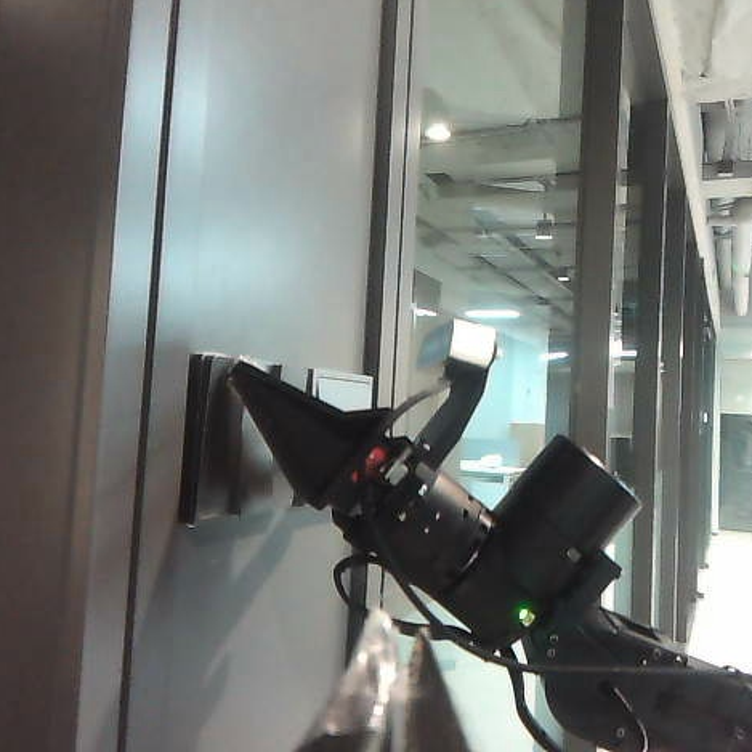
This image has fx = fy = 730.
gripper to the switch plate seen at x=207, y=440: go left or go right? left
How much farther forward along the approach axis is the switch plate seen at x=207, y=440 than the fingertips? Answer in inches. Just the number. 9.7
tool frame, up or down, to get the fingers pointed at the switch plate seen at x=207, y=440 down
